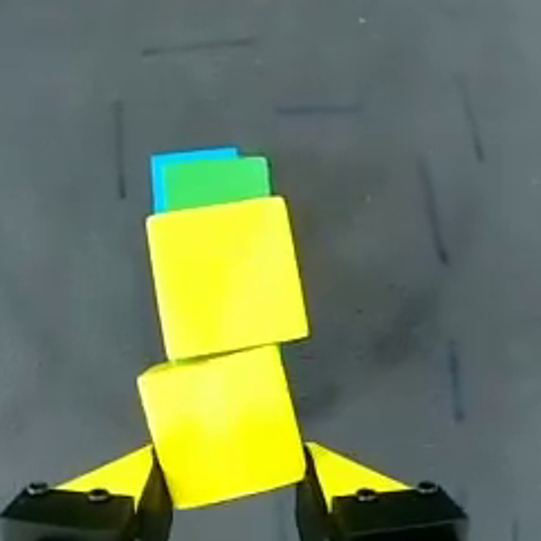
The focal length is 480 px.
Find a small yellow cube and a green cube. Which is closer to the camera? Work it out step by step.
Small yellow cube: at (223, 259), depth ≈ 9.7 cm
Green cube: at (198, 182), depth ≈ 12.9 cm
Depths: 9.7 < 12.9
Closer to the camera: small yellow cube
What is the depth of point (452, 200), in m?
0.197
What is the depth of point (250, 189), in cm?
13.0
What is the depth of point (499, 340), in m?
0.193
